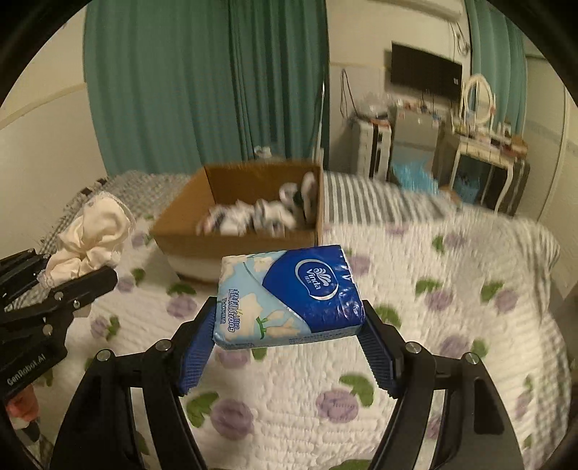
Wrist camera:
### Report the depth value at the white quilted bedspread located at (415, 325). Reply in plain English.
The camera sees the white quilted bedspread located at (415, 325) at a depth of 25.1 cm.

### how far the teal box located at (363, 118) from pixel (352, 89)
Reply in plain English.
This image doesn't seem to have a teal box in it.

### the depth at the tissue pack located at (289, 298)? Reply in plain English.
The picture puts the tissue pack located at (289, 298) at a depth of 10.2 cm.

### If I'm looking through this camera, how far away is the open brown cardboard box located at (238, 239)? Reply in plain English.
The camera's distance to the open brown cardboard box located at (238, 239) comes out to 23.6 cm.

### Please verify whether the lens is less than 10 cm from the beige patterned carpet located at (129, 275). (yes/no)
I don't see any beige patterned carpet in this image.

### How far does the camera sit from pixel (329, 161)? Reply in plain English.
Pixel (329, 161) lies at roughly 209.5 cm from the camera.

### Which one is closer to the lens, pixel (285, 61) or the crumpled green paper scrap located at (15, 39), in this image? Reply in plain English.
I can't spot any crumpled green paper scrap.

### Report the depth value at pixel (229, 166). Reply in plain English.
From the viewpoint of this photo, pixel (229, 166) is 37.5 cm away.

